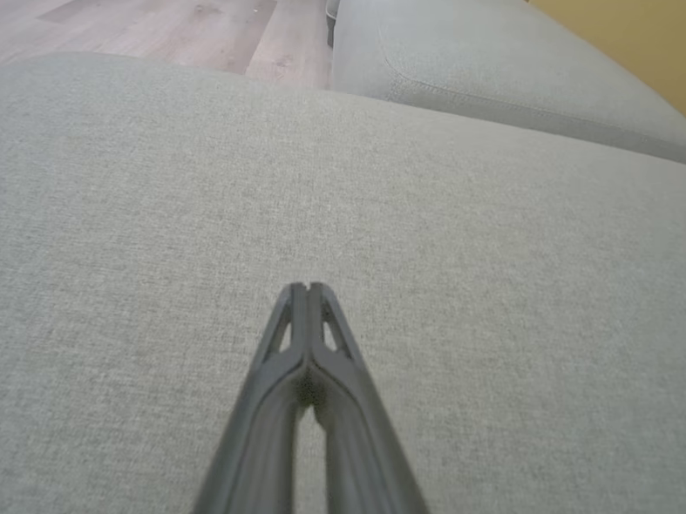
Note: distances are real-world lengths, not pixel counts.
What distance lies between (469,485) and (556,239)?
17.0 cm

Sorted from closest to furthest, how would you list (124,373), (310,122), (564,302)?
(124,373) < (564,302) < (310,122)

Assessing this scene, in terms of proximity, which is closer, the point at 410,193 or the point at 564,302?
the point at 564,302

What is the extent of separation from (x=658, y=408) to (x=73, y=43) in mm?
1584

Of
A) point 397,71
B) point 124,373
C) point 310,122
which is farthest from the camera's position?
point 397,71

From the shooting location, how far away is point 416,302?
0.205 metres

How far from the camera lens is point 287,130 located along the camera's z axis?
1.011ft

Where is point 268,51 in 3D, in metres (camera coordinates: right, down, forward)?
(-0.271, -0.753, 1.537)

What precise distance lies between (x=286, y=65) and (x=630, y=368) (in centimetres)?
149.1

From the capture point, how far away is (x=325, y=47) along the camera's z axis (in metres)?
1.716

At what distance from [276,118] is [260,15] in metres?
1.859

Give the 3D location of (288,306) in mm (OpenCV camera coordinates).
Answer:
(-12, 11, 95)

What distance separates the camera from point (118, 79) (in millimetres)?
329

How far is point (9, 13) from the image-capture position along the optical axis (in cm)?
130.1

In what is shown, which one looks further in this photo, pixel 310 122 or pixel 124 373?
pixel 310 122

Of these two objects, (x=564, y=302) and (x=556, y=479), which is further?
(x=564, y=302)

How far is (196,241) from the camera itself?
0.667 feet

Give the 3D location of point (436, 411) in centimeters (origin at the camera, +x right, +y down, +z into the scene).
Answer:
(3.6, 6.1, 17.0)

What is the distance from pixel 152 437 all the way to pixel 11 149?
202 mm

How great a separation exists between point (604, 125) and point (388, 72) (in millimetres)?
323

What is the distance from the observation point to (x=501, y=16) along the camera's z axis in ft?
3.019

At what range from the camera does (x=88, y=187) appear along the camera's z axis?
0.216 m

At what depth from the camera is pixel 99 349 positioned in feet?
0.506
